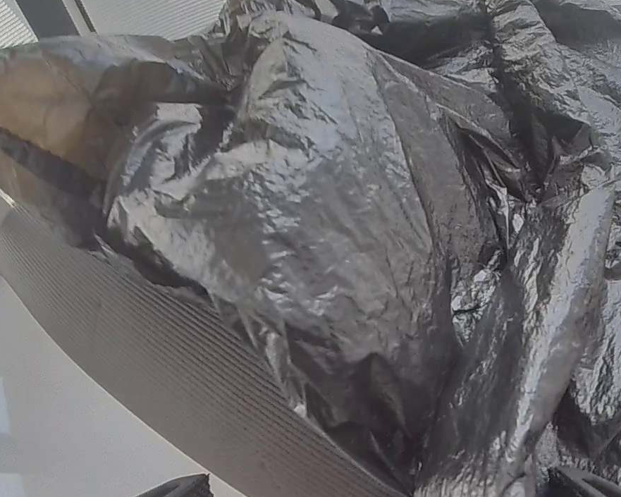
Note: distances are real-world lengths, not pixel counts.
1. dist the point at <115, 412> to the point at <85, 492>?
Approx. 0.146 m.
2. Compute the norm of the vector from the point at <163, 1> to the point at <198, 5>.
Approx. 0.073 m.
3. Depth estimate for the point at <163, 1>, please.
Approx. 0.662 m.
4. What's the distance from my viewpoint to the point at <115, 412>?
Approx. 0.545 m.
5. Tell me how far it is between the point at <108, 486> and the point at <75, 471>.
Approx. 0.075 m.
6. Would you say the point at <75, 471> sits under 0.2 m away from the camera?
No.
7. Does the point at <108, 486> fall at a range of less than 1 m from the camera?
Yes.
8. Camera distance of the point at <198, 5>?
Approx. 0.702 m.
